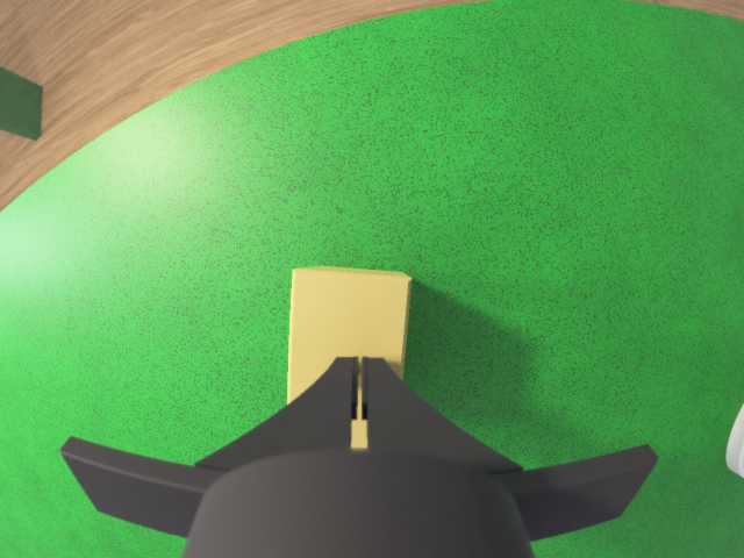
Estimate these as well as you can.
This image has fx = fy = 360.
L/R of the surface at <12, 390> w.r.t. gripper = left
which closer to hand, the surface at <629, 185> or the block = block
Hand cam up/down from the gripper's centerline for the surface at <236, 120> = up
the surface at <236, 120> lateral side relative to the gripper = left
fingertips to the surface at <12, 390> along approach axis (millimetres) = 53
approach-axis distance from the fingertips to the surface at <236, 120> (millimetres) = 94
